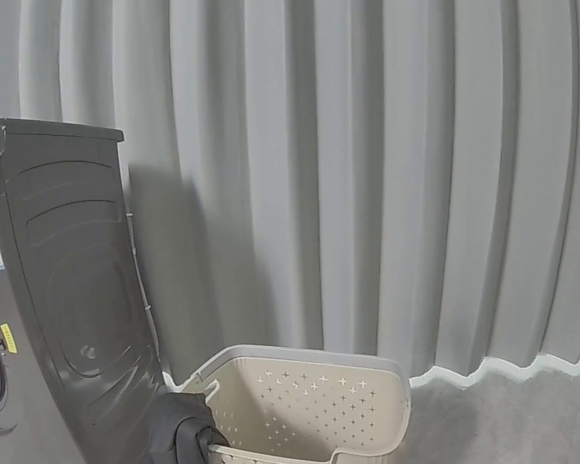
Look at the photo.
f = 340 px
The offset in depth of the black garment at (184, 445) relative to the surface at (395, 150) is -545 mm.
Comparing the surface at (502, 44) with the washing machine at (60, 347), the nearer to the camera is the washing machine at (60, 347).
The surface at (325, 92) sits 950 mm from the camera.
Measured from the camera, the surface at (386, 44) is 925 mm away.
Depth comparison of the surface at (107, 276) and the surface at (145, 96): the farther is the surface at (145, 96).
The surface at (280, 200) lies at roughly 993 mm from the camera.
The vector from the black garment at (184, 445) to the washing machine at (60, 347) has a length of 330 mm.
